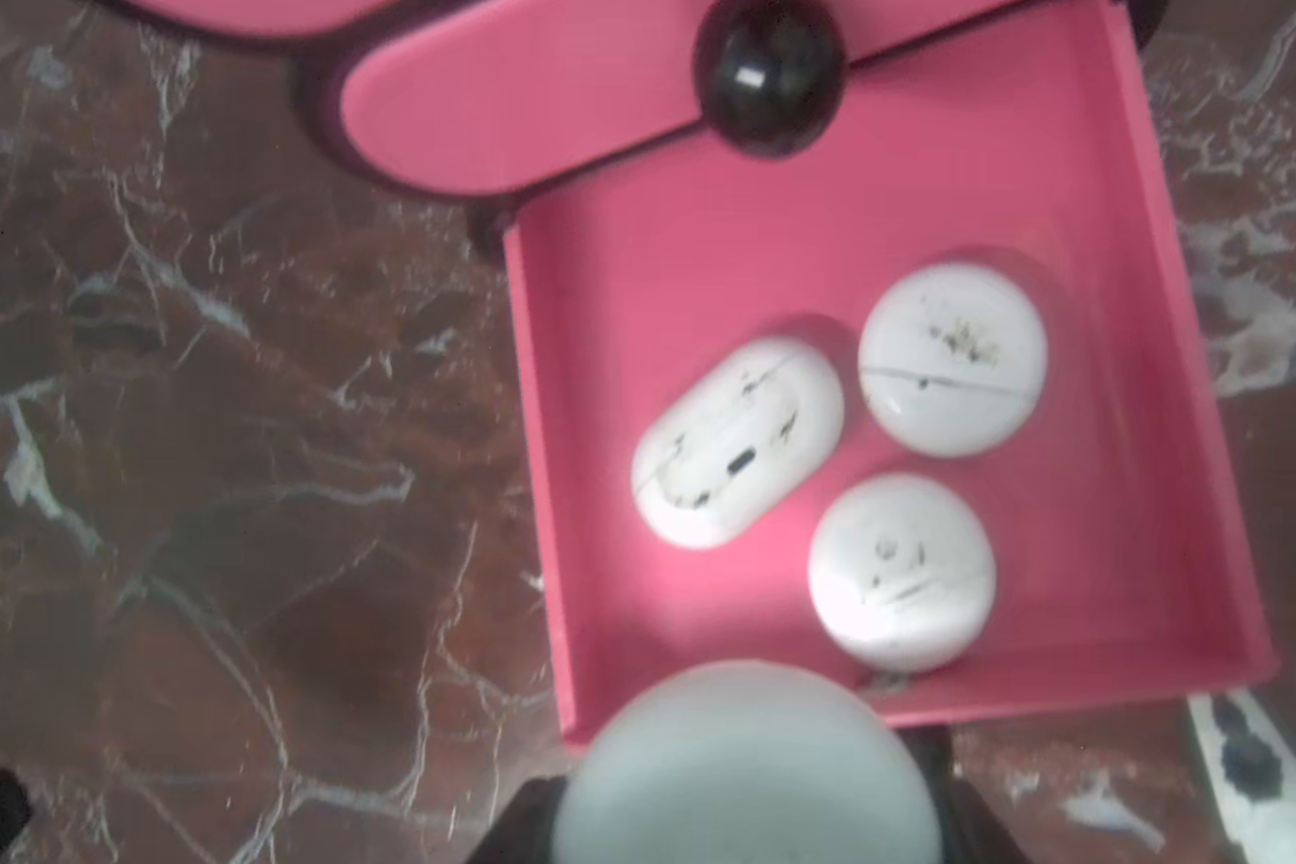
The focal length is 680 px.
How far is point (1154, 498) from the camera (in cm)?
18.1
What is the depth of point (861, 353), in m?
0.19
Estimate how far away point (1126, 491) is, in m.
0.19
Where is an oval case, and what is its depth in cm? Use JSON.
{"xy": [736, 441], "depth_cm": 18.7}
